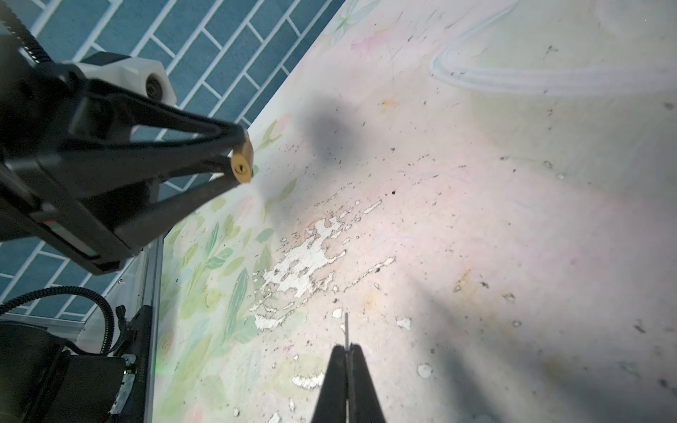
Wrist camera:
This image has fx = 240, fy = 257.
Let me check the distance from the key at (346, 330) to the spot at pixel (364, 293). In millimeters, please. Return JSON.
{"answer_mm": 25}
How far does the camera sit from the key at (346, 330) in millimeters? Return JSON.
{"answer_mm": 155}
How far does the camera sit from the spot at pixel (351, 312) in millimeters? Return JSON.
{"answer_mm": 157}
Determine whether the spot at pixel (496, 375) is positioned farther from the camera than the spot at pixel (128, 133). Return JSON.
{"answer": false}
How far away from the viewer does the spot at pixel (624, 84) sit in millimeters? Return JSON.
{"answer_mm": 123}
